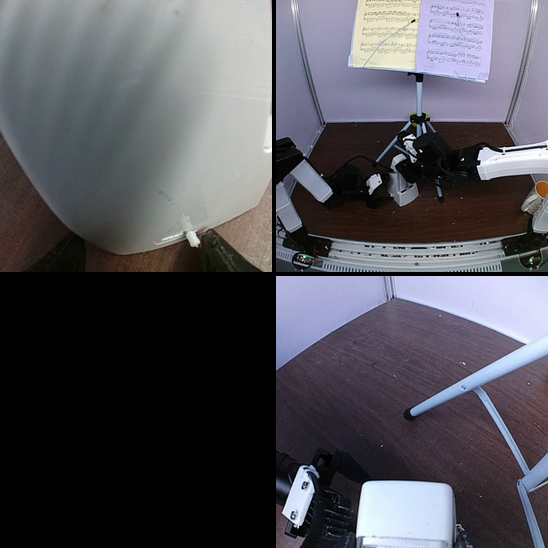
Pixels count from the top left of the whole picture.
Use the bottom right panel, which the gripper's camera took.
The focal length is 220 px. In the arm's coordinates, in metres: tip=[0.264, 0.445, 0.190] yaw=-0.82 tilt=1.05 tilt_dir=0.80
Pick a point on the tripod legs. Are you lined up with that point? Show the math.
Tripod legs: at (501, 367)
Where the gripper would land, going straight down: (405, 542)
Offset right in the picture ≈ 0.078 m
Offset up in the picture ≈ 0.116 m
Picture right, in the arm's axes = (cos(yaw), sin(yaw)) = (cos(-0.82), sin(-0.82)) = (0.682, -0.731)
Picture up, in the arm's axes = (-sin(yaw), cos(yaw)) = (0.731, 0.682)
Move = offset right × picture right + offset up × picture up = 0.078 × (0.682, -0.731) + 0.116 × (0.731, 0.682) = (0.138, 0.022) m
New position = tip + move = (0.264, 0.445) + (0.138, 0.022) = (0.402, 0.467) m
Distance to move = √(0.138² + 0.022²) = 0.140 m
Lined up (within 0.02 m)? 0.140 ≥ 0.02, so no
